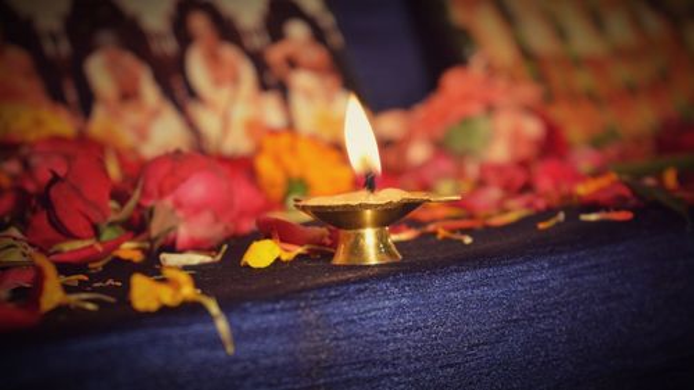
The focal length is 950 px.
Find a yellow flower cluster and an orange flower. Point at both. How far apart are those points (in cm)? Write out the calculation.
Yellow flower cluster: pixel (175, 297), depth ≈ 29.3 cm
Orange flower: pixel (300, 167), depth ≈ 49.6 cm
Gap in the image plane ≈ 5.4 cm
Depth gap = 49.6 - 29.3 = 20.3 cm
Total distance = √(gap in the image plane² + depth gap²) = √(5.4² + 20.3²) = 21.0 cm
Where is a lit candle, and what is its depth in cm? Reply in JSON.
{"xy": [364, 203], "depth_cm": 31.5}
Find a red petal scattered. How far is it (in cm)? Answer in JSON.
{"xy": [90, 251], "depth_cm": 35.5}
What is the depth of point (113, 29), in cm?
56.8
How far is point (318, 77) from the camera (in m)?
0.59
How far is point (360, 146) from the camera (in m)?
0.33
